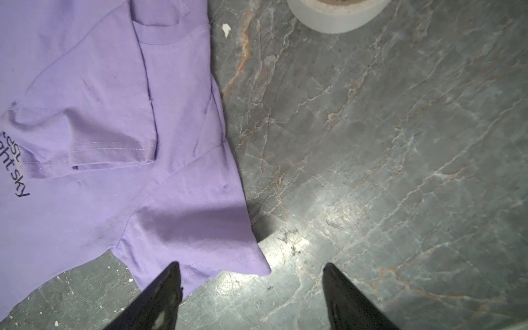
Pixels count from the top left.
If the end effector should aim straight at the tape roll at (x=330, y=16), what in-plane move is needed?
Answer: Right: 5.9cm; up: 11.7cm
Along the approach direction, how far is the tape roll at (x=330, y=16) past the fingertips?
Answer: Roughly 10.1cm
